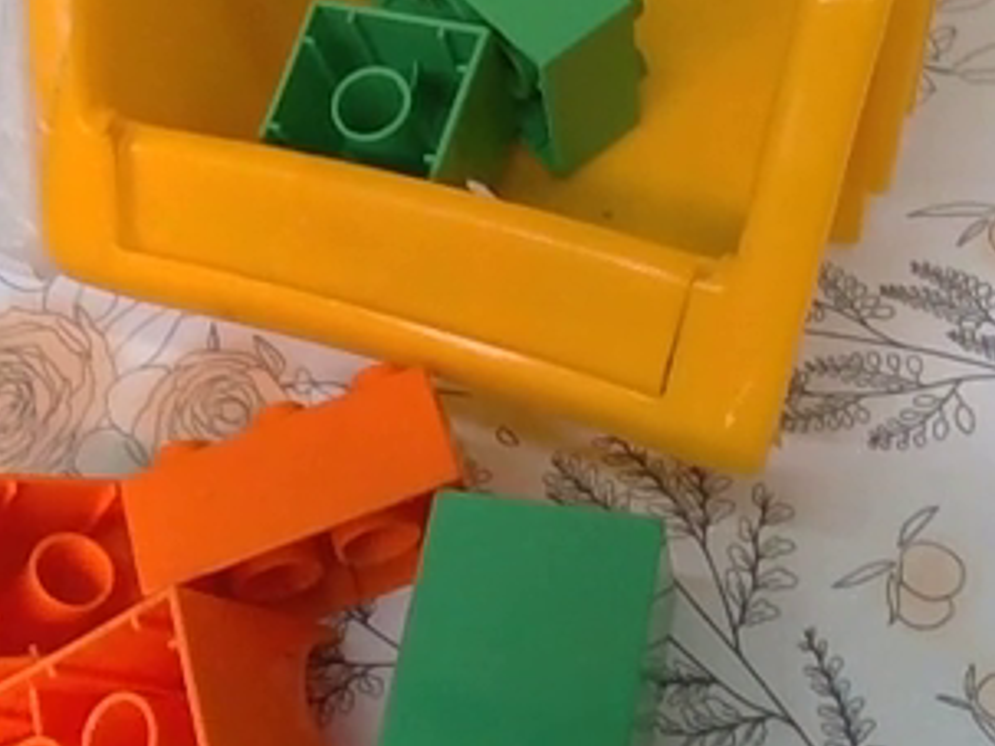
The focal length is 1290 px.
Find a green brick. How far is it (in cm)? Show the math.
Location: (533, 662)
Edge pixels: (403, 647), (650, 698)
Apparent span = √((650 − 403)² + (698 − 647)²) = 252 px
Actual span ≈ 3.2 cm
Distance from the camera = focal length × actual span / apparent span = 1290 × 3.2 / 252 = 16.4 cm
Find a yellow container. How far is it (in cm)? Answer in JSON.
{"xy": [389, 254], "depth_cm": 18.5}
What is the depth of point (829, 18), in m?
0.15
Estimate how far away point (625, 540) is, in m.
0.17
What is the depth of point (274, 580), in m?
0.19
